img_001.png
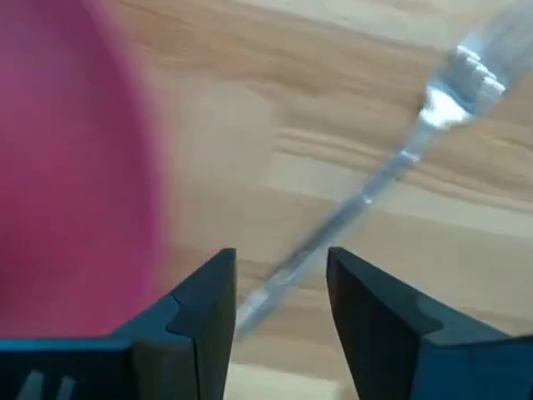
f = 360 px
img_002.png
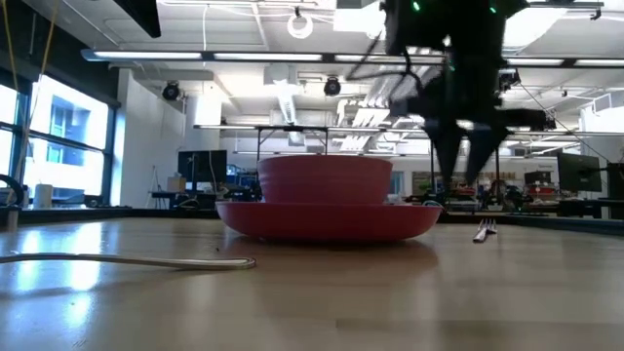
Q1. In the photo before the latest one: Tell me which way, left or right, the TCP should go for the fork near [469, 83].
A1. right

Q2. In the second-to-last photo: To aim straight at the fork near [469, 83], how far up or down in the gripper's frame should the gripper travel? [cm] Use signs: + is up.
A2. 4.8

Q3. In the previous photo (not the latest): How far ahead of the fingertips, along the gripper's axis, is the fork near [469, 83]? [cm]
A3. 7.9

